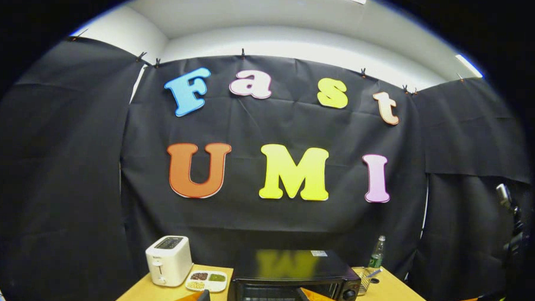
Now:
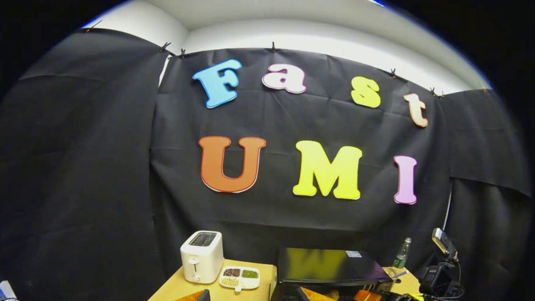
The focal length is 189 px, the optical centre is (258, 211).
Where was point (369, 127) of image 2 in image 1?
[336, 128]
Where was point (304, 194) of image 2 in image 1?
[271, 197]
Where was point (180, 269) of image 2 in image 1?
[149, 273]
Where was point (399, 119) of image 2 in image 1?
[368, 118]
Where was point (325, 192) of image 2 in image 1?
[291, 194]
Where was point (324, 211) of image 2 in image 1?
[291, 213]
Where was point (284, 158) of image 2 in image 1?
[249, 162]
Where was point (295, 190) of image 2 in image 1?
[261, 193]
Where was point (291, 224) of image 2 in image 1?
[258, 228]
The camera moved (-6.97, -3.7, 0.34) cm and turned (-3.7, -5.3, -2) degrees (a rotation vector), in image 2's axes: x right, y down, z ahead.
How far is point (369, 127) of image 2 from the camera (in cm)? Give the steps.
In image 1: (336, 128)
Lens distortion: too large to triangulate
Depth ~ 73.0 cm
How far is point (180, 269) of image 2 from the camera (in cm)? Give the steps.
In image 1: (149, 273)
Lens distortion: too large to triangulate
Depth ~ 65.9 cm
